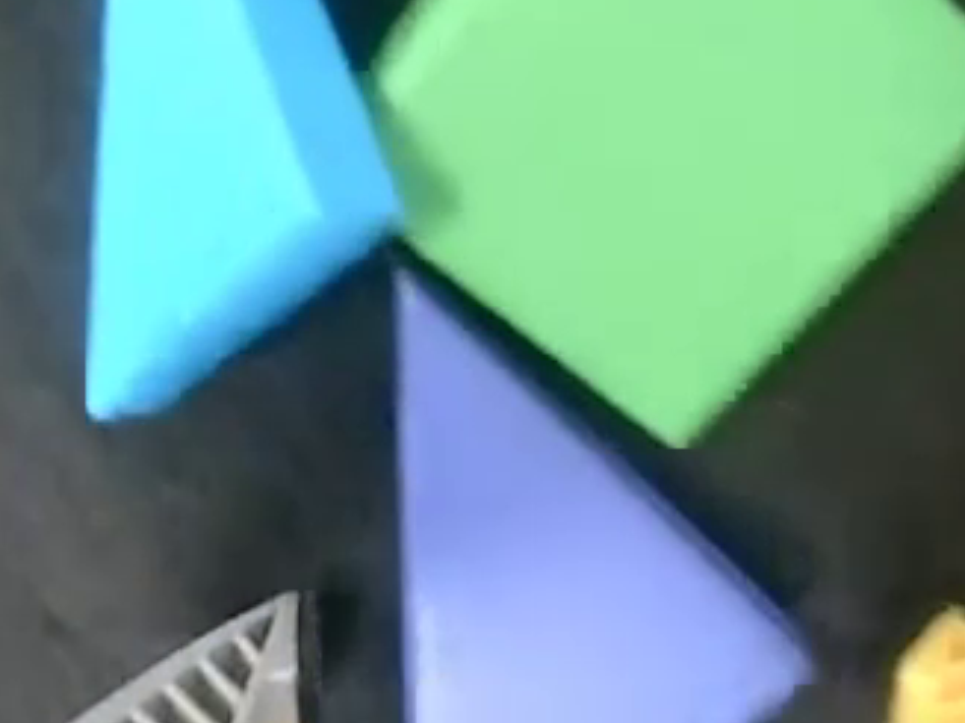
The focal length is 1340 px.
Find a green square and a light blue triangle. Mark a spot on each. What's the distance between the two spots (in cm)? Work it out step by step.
Green square: at (697, 78), depth ≈ 9.3 cm
Light blue triangle: at (196, 128), depth ≈ 9.1 cm
Difference in the image plane ≈ 3.5 cm
Depth difference = 9.3 − 9.1 = 0.2 cm
Distance = √(difference in the image plane² + depth difference²) = √(3.5² + 0.2²) = 3.5 cm
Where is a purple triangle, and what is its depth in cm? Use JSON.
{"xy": [550, 659], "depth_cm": 11.2}
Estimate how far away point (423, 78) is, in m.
0.093
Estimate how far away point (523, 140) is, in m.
0.095
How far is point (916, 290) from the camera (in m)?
0.109
